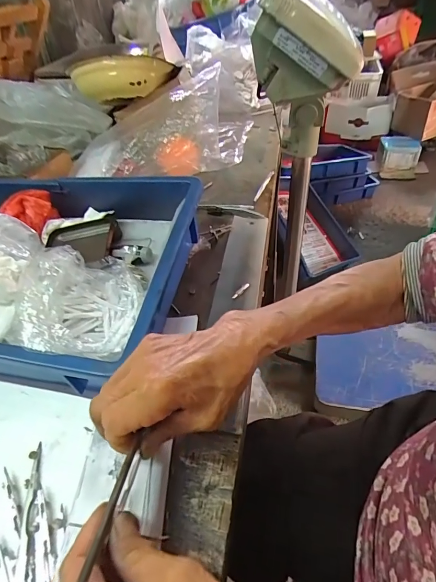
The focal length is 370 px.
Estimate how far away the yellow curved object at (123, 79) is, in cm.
69.8
